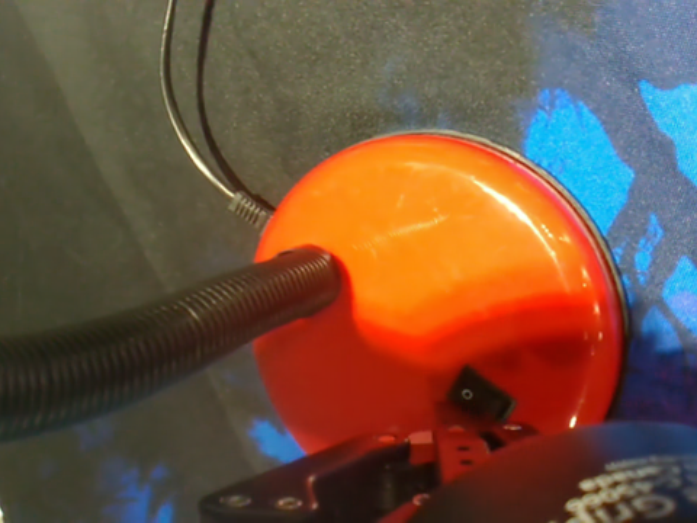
> From where this photo was taken, how far away is the surface at [280, 54]? (in cm) Return JSON.
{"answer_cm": 26.4}
> From where this photo was taken, how far away is the surface at [347, 387]? (in cm) Return JSON.
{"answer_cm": 24.2}
> From where this photo was taken, how far away is the surface at [279, 462]? (in cm) Return JSON.
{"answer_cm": 29.8}
> From where this photo was taken, how far away is the surface at [82, 259]? (in cm) Return JSON.
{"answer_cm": 33.9}
